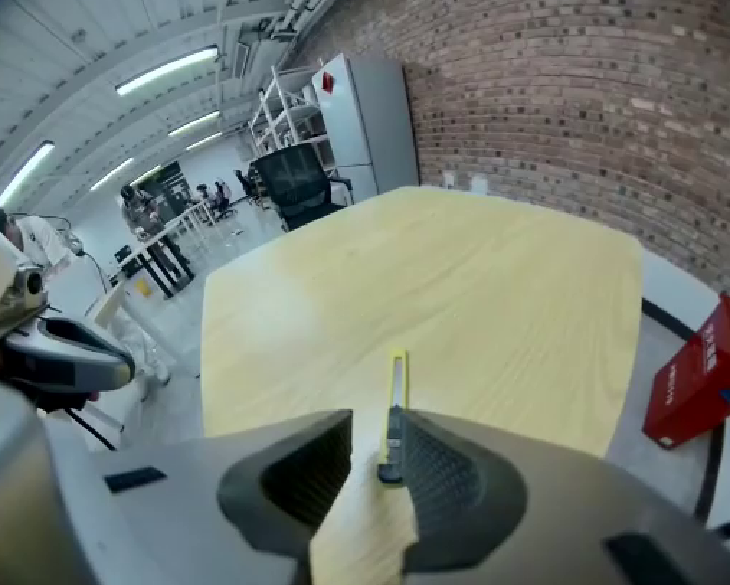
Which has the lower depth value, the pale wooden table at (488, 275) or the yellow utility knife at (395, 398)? The yellow utility knife.
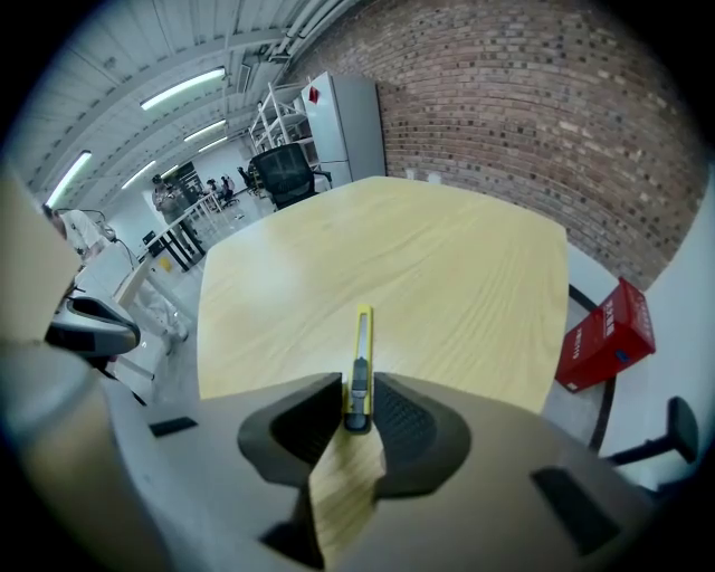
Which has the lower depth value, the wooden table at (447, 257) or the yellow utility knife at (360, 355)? The yellow utility knife.
